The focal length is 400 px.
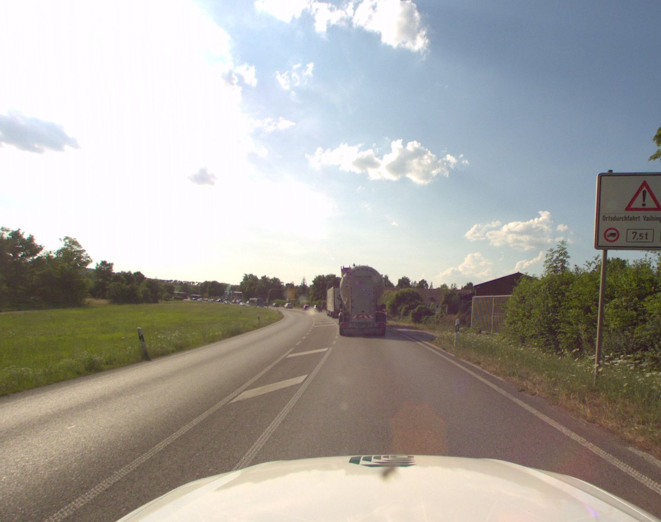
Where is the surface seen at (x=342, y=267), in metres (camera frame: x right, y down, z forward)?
(0.79, 0.40, 21.31)

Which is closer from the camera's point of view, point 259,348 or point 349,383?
point 349,383

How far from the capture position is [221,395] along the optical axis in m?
7.03

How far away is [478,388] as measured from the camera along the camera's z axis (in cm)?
685

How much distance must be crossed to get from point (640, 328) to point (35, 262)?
90.7 meters

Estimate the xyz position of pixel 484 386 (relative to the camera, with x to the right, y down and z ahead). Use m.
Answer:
(2.95, 2.34, 7.02)

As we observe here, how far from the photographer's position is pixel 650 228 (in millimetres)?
6019

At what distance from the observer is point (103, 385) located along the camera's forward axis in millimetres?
8930

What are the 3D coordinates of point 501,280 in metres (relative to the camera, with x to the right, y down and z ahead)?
(26.10, 2.86, 57.47)

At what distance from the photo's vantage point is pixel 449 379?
26.1 ft

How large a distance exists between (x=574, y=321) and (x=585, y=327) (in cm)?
69

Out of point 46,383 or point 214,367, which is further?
point 214,367

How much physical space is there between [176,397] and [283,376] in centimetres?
245

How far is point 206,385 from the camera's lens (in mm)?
8176

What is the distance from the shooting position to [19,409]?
22.1 ft

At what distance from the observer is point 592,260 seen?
36.7ft

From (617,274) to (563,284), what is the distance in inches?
89.7

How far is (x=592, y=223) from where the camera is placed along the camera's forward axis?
627 cm

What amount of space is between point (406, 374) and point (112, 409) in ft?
18.1

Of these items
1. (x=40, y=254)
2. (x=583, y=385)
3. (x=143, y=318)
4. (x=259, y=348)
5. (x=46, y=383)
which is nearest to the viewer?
(x=583, y=385)

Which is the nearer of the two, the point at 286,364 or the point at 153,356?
the point at 286,364

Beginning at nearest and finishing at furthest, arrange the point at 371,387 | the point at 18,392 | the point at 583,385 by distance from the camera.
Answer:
the point at 583,385 < the point at 371,387 < the point at 18,392

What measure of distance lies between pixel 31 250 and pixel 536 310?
88146 mm
